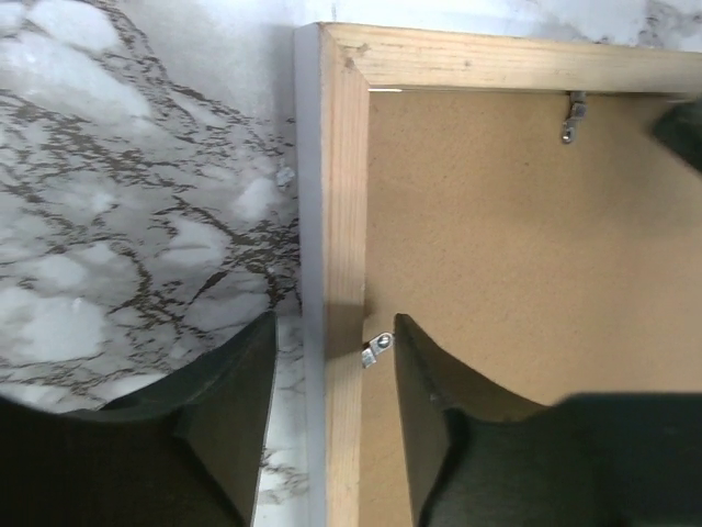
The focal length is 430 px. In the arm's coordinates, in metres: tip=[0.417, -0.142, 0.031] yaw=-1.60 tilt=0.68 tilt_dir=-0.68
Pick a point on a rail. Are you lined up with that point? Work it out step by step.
Rail: pixel (346, 198)
Spot straight below the gripper: (335, 323)
Error right in the picture ~ 0.001 m
Error up in the picture ~ 0.045 m
Picture right, in the arm's axes = (cos(yaw), sin(yaw)) = (cos(-1.60), sin(-1.60)) = (-0.029, -1.000)
Picture up, in the arm's axes = (-sin(yaw), cos(yaw)) = (1.000, -0.029)
Move = error right * picture right + error up * picture up = 0.001 * (-0.029, -1.000) + 0.045 * (1.000, -0.029) = (0.045, -0.002) m
Target = tip + move = (0.417, -0.142) + (0.045, -0.002) = (0.462, -0.144) m
Distance to move = sqrt(0.045**2 + (-0.002)**2) = 0.045 m
Lined up (within 0.02 m)? 0.045 >= 0.02, so no
